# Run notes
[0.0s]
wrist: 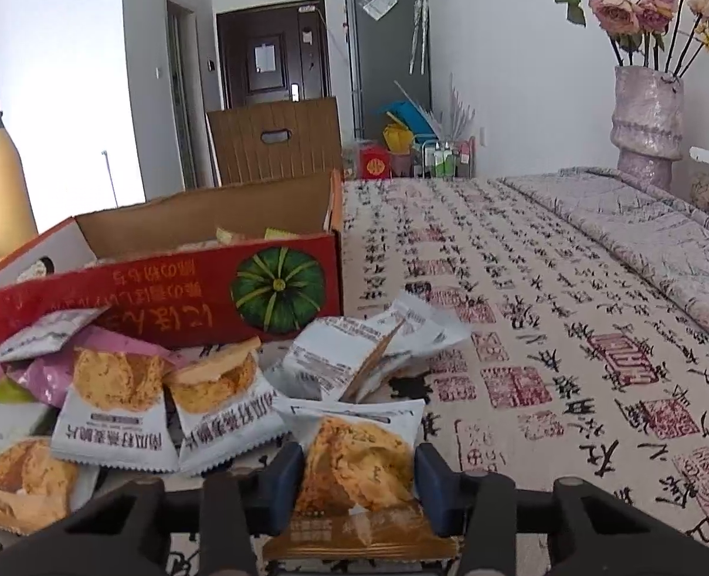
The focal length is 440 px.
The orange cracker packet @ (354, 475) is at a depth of 11.4 centimeters.
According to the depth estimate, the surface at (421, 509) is 10.8 centimeters from the camera.
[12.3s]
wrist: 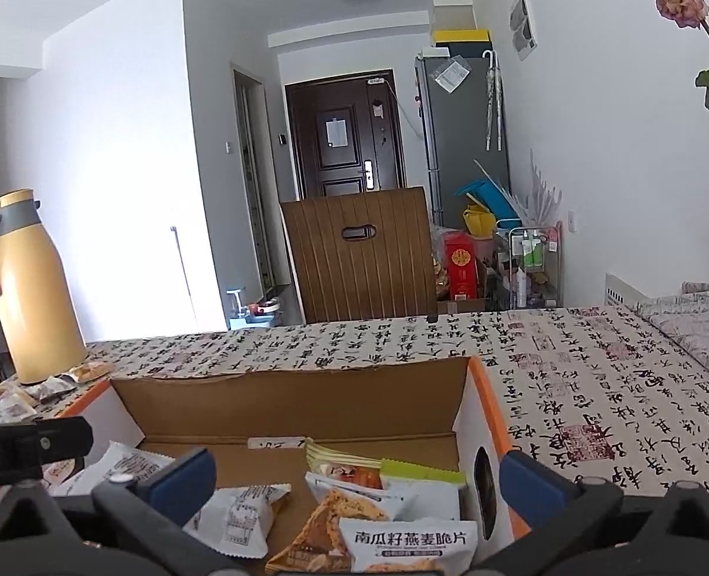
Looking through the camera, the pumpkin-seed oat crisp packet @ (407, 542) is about 16.1 centimeters away.
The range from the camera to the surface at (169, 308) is 284.3 centimeters.
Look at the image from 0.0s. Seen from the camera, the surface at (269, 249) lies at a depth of 25.0 centimeters.
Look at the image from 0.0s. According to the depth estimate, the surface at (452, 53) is 217.5 centimeters from the camera.
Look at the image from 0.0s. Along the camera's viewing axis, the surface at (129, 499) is 7.3 centimeters out.
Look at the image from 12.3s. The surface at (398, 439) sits 33.1 centimeters from the camera.
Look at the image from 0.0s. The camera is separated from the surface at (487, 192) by 65.9 centimeters.
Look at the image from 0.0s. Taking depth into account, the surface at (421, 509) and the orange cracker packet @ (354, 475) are 2.1 centimeters apart.
